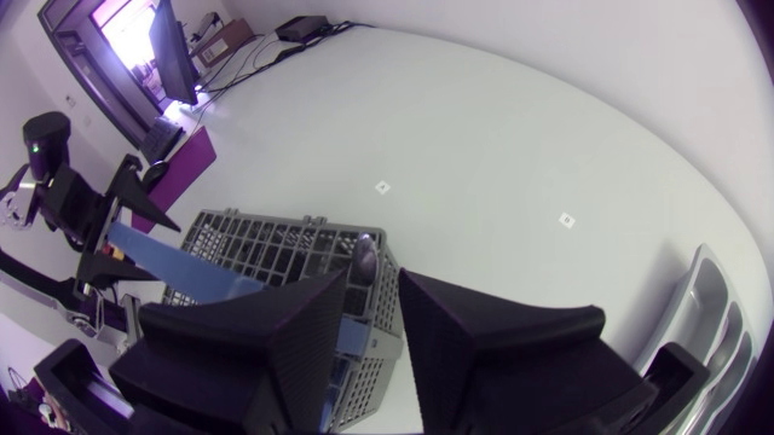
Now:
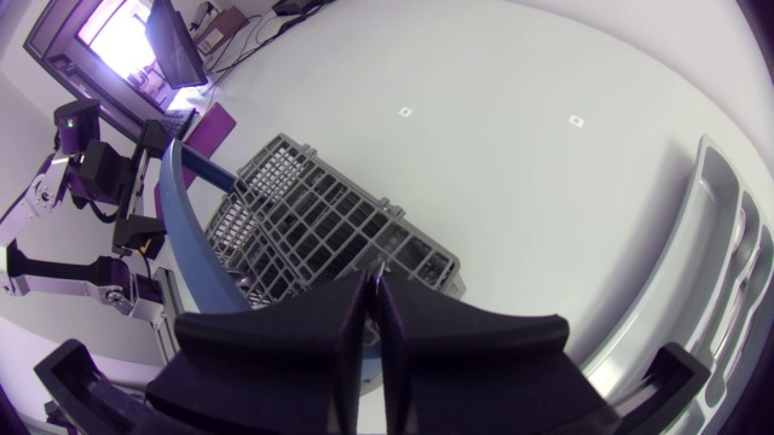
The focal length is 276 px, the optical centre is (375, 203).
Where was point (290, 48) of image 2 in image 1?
[283, 82]
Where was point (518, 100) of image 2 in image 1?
[507, 190]
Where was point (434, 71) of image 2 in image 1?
[422, 141]
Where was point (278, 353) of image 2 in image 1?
on the gripper
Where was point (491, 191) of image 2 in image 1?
hidden
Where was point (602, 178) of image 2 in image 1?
[583, 289]
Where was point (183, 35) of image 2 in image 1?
[180, 48]
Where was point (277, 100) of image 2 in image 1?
[258, 142]
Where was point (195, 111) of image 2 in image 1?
[182, 130]
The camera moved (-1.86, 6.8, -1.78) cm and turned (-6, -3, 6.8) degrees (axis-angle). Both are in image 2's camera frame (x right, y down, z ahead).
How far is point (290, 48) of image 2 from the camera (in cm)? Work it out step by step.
Same point in image 1: (283, 82)
Lens distortion: too large to triangulate
Depth ≈ 64.4 cm
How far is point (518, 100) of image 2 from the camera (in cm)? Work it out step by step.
Same point in image 1: (507, 190)
Lens distortion: too large to triangulate
Depth ≈ 30.7 cm
